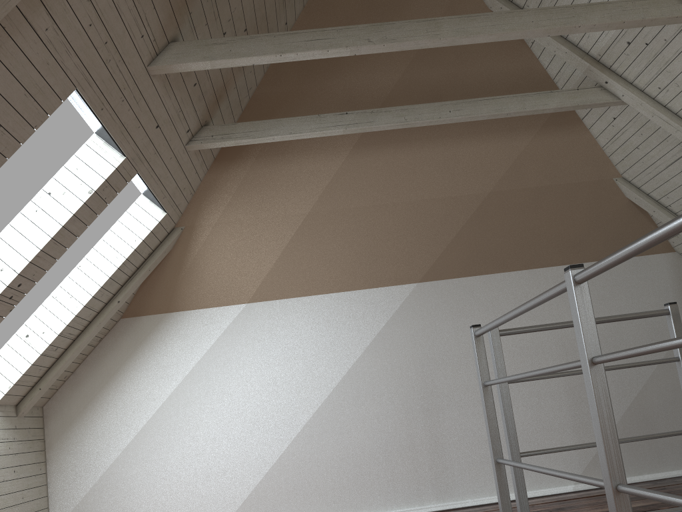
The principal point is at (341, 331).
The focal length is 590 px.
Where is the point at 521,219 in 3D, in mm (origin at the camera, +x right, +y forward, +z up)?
(1025, 3334, 644)

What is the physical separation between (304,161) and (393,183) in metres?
0.49

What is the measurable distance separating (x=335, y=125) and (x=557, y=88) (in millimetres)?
1224

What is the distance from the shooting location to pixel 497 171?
3189 mm

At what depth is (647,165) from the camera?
10.1ft

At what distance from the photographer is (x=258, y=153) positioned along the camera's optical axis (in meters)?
3.01

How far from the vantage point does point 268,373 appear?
11.0ft

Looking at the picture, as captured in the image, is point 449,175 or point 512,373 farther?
point 512,373

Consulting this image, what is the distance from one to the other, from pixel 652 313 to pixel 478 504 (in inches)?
62.6

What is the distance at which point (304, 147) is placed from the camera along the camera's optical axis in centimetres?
302

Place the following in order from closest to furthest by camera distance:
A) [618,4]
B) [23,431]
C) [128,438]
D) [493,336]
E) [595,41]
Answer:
[493,336] → [618,4] → [595,41] → [23,431] → [128,438]

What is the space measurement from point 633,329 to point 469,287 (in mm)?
1003

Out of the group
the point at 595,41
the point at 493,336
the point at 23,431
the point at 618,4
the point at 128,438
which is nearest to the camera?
the point at 493,336

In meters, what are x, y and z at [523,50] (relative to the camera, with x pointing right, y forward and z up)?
(0.91, 2.92, 1.40)

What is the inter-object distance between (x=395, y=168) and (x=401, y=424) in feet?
4.63

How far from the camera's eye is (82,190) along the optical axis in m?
2.30

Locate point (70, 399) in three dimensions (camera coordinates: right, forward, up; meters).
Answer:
(-1.51, 3.28, -0.38)

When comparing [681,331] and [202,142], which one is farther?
[202,142]

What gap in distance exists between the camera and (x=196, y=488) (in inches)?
127

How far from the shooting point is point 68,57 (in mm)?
1733

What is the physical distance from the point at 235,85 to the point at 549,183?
1.77 m

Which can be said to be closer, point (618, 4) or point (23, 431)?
point (618, 4)

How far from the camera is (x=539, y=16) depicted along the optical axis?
2.15 m
